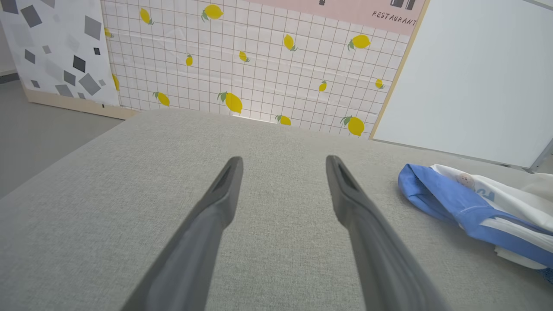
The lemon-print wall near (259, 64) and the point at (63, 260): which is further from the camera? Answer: The lemon-print wall near (259, 64) is farther.
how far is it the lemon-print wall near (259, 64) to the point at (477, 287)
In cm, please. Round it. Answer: About 89 cm, straight-line.
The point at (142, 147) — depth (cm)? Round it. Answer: About 33 cm from the camera.
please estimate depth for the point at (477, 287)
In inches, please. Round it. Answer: Depth: 8 in.
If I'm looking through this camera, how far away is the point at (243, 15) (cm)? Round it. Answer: Somewhere near 80 cm.
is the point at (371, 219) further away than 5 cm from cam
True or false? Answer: True
